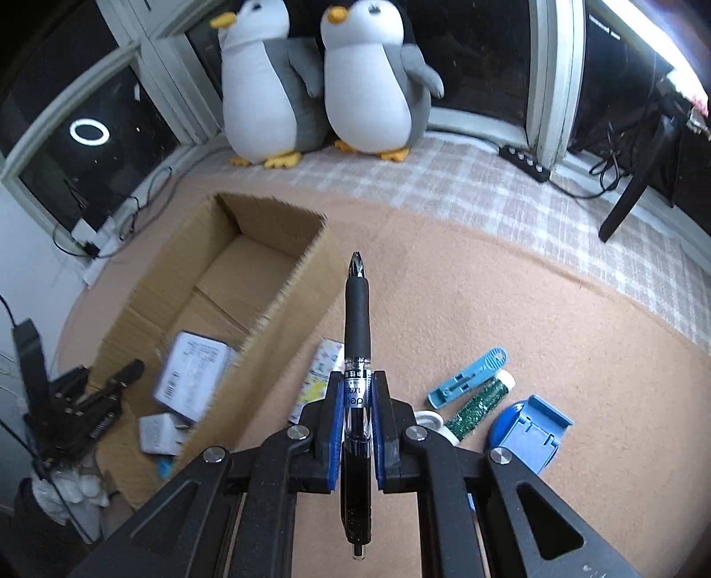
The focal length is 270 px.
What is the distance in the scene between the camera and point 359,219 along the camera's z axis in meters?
0.258

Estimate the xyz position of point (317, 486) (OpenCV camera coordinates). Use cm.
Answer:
(-1.1, 4.9, 6.4)

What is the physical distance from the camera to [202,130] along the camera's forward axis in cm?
49.5

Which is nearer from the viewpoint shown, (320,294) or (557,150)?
(320,294)

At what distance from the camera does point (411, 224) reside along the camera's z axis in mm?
241

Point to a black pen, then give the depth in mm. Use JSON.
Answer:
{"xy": [356, 320], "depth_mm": 121}

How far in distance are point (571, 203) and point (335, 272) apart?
26.7cm

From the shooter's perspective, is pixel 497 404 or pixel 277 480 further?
pixel 497 404

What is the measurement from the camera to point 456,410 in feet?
0.539

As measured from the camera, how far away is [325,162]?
1.064ft

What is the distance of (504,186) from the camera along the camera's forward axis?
9.58 inches

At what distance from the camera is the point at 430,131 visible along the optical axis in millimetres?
313

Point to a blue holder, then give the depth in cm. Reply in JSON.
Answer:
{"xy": [529, 434], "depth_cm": 12.8}

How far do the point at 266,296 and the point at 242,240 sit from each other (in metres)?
0.090

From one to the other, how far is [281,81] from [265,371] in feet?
1.120

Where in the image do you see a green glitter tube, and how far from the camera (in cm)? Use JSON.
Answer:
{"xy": [480, 404], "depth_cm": 14.9}

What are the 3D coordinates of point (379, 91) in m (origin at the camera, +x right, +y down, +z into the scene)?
(0.023, -0.223, 0.216)

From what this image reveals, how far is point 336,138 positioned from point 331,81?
0.113 m

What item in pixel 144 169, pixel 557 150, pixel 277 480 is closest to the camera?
pixel 277 480

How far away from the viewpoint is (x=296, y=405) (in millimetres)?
180
